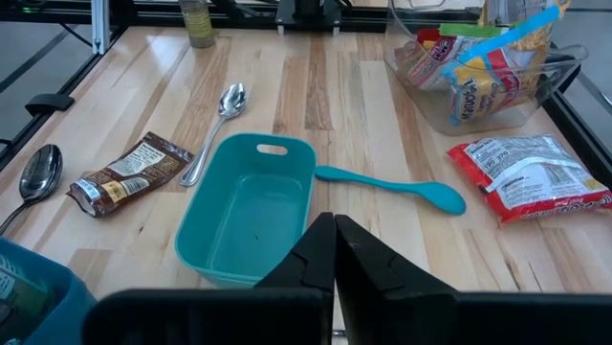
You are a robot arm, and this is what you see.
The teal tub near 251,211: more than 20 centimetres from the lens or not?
yes
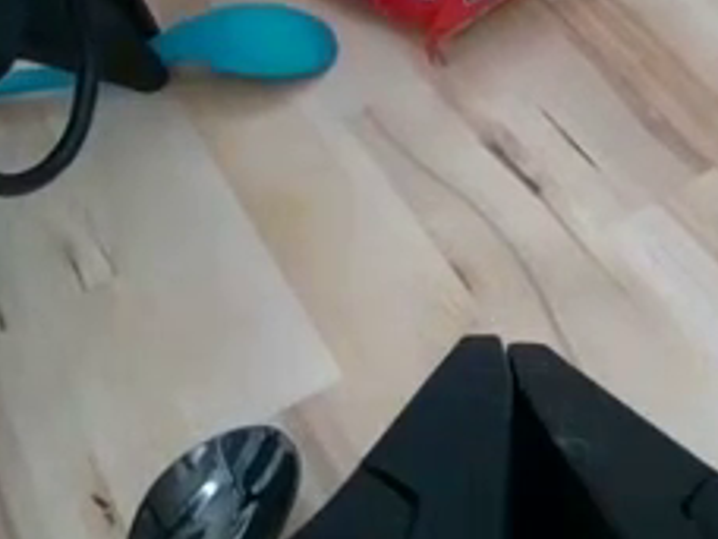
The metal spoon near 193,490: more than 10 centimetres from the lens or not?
yes
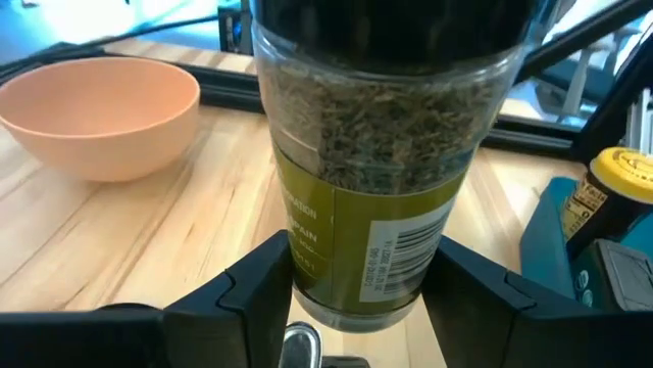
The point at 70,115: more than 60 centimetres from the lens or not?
no
